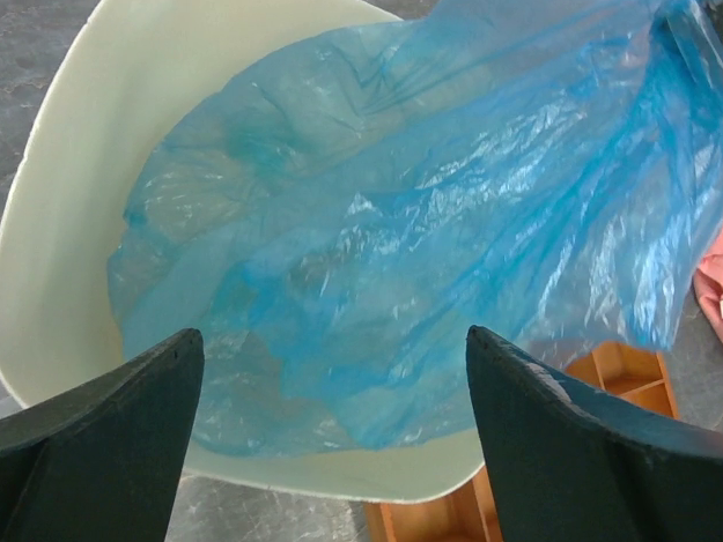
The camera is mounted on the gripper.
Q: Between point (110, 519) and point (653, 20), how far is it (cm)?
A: 17.7cm
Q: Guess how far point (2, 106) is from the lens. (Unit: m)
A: 0.398m
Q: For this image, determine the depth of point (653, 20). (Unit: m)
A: 0.141m
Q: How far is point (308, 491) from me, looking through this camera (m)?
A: 0.176m
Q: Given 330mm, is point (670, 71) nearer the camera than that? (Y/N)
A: Y
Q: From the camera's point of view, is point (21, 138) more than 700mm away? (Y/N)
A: N
